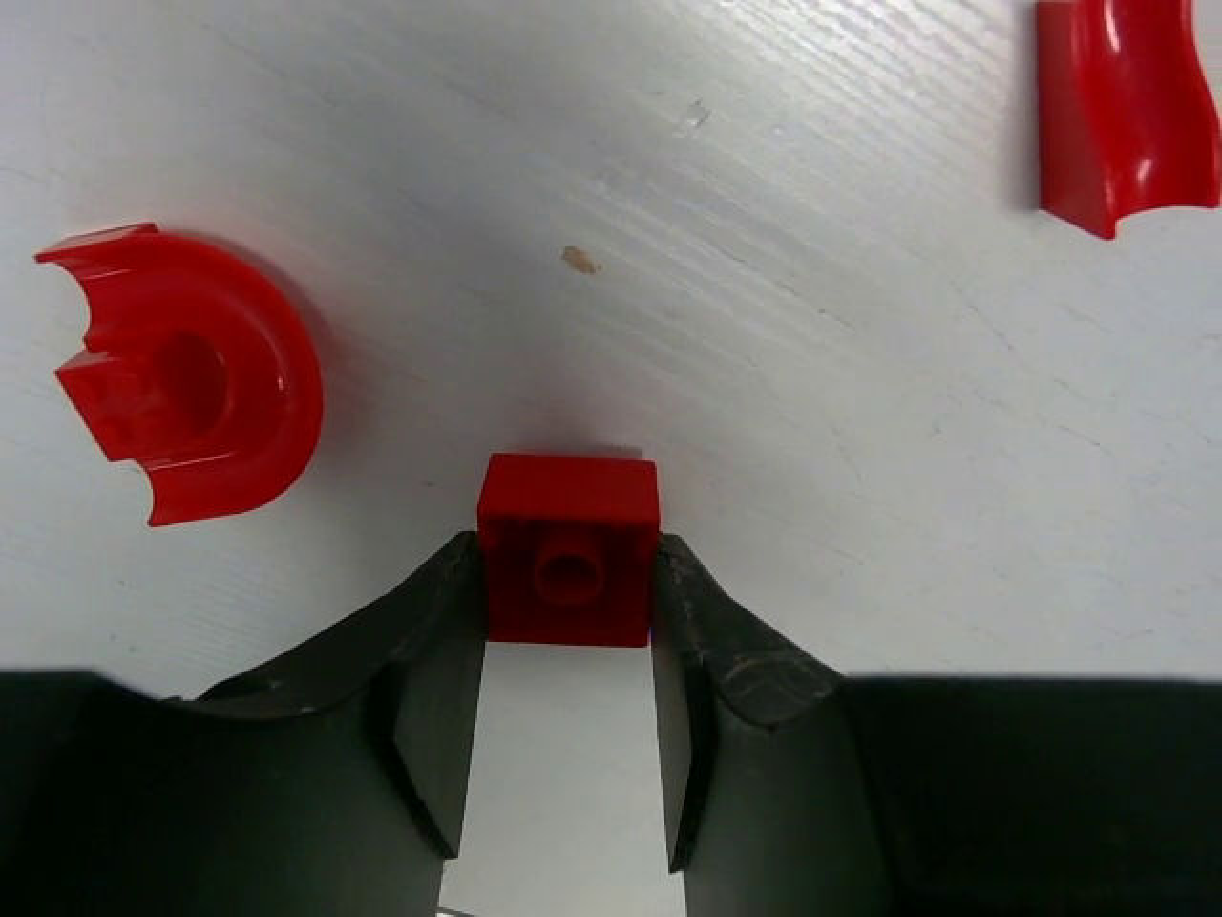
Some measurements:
width (the small square red lego at pixel (x=569, y=524)) ... 3.0 centimetres
